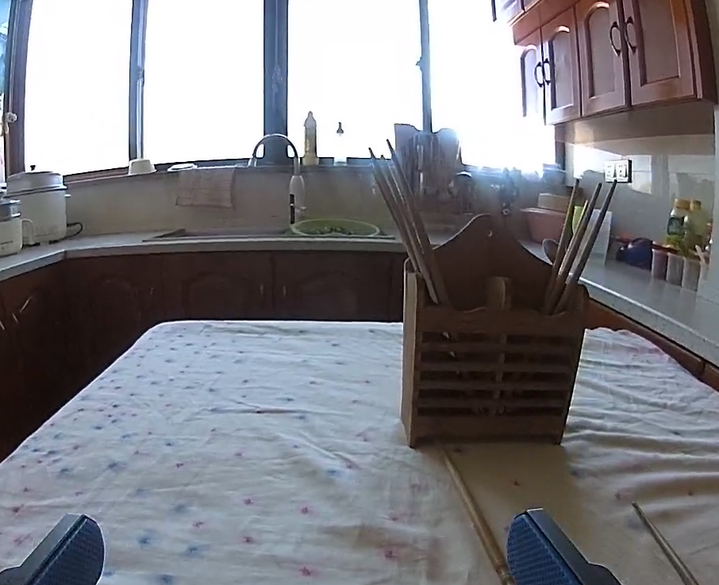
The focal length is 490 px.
How far into the scene is the cloth-covered worktop near column 245, row 487, counting from the camera, in inches? -> 12
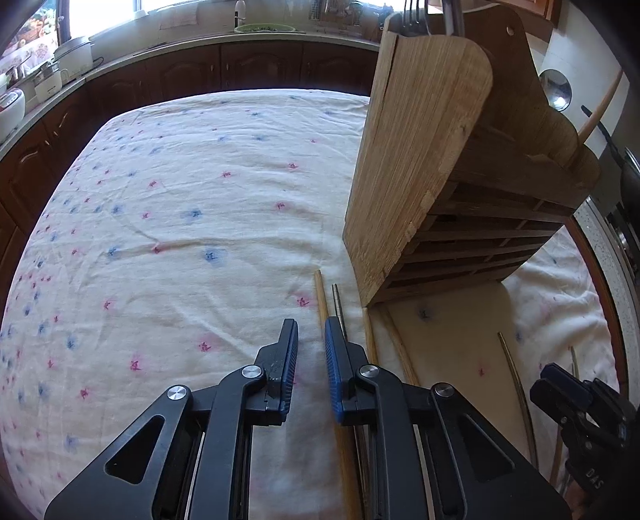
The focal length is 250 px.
How far into the scene is the tablecloth near column 180, row 220, counting from the camera, in inches? -> 6
